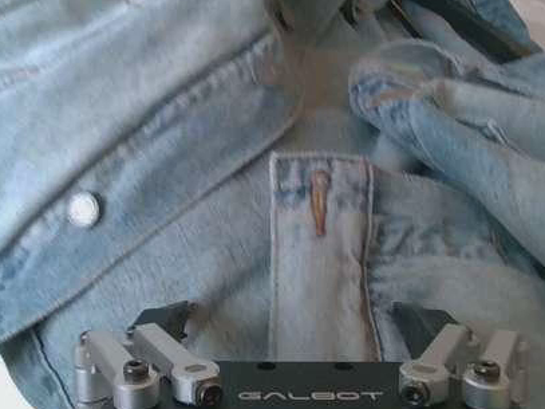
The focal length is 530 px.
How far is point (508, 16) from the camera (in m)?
0.43
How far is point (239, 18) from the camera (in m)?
0.24
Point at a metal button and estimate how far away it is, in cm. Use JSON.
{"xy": [85, 208], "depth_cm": 23.0}
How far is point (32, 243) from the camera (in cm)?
22.8
